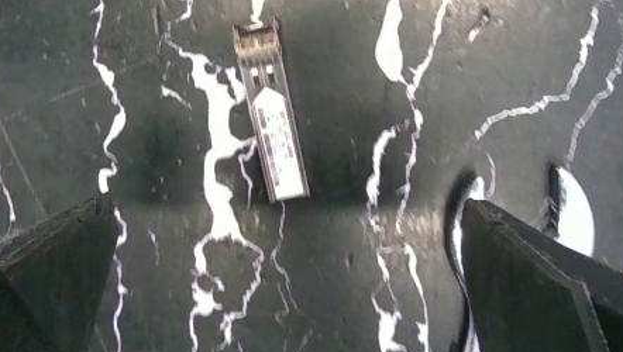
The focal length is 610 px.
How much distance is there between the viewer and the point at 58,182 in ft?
0.68

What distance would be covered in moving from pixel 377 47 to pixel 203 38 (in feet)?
0.18

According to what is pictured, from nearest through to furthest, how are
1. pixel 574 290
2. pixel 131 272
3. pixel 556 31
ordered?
pixel 574 290
pixel 556 31
pixel 131 272

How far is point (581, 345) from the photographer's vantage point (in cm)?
8.4

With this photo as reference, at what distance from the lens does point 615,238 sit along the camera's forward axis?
209mm

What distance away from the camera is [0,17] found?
0.19 meters

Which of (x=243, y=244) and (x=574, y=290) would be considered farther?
(x=243, y=244)

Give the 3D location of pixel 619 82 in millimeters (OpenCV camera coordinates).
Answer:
(101, -31, 196)

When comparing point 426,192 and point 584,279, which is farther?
point 426,192

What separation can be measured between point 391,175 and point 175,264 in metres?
0.08

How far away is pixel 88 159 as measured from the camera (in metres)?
0.20

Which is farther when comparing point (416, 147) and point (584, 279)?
point (416, 147)

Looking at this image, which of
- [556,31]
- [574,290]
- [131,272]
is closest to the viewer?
[574,290]

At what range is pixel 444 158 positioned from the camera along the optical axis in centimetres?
20.3

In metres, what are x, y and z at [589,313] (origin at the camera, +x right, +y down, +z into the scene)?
(0.037, 0.018, 0.081)

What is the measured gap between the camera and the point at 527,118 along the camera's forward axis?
0.20 metres

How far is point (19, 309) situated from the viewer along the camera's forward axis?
0.10m

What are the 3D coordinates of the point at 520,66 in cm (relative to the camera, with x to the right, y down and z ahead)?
(6.8, -3.5, 19.5)

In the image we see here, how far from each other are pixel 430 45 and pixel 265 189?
72mm

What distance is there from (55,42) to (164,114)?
0.04 metres

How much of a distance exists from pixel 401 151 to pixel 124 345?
11.9cm

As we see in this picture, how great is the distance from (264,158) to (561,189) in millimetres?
98

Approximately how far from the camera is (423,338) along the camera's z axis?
0.720ft
